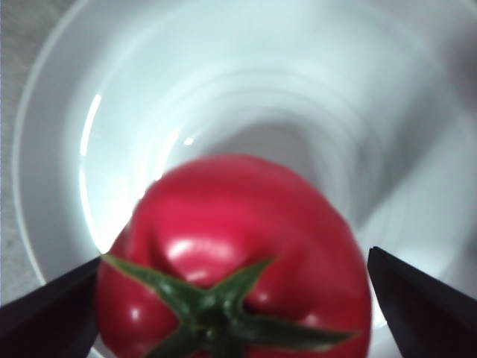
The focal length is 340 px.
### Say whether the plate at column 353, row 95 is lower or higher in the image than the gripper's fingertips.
higher

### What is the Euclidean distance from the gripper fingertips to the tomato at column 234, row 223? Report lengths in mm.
53

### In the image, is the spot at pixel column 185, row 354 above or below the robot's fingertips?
below

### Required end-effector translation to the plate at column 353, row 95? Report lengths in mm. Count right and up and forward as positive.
(38, 56, 18)

